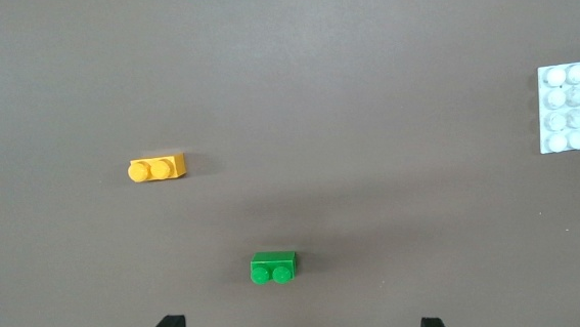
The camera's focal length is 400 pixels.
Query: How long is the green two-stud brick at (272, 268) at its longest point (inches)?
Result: It's 2.6 inches long.
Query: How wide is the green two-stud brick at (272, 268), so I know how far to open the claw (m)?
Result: Around 0.044 meters, I'd say.
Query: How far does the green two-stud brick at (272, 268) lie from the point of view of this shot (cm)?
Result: Approximately 57.8 centimeters.
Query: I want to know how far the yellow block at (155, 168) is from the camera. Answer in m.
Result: The camera is 0.537 meters from the yellow block at (155, 168).
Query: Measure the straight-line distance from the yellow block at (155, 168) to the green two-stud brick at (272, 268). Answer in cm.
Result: I get 21.4 centimeters.
